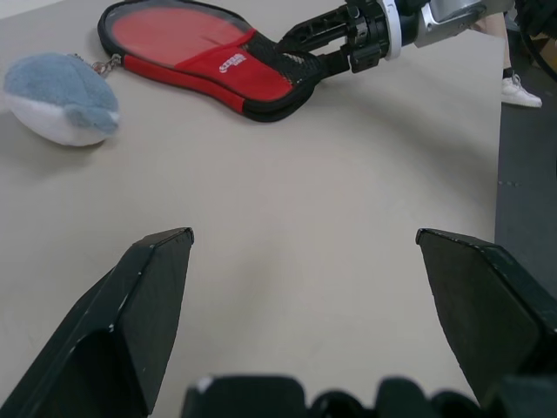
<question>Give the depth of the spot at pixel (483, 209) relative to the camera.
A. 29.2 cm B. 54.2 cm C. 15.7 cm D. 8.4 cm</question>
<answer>A</answer>
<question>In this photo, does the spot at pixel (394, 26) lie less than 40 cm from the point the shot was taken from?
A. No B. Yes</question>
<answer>B</answer>
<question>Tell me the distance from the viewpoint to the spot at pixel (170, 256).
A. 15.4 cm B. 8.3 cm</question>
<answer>B</answer>
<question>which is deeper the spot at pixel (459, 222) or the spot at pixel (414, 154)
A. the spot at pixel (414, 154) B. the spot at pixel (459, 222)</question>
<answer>A</answer>
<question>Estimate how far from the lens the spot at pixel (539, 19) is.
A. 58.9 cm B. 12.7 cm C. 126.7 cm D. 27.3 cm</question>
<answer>D</answer>
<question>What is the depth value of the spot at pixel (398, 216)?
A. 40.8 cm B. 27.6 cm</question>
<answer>B</answer>
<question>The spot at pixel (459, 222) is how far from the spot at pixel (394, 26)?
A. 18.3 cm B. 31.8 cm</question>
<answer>A</answer>
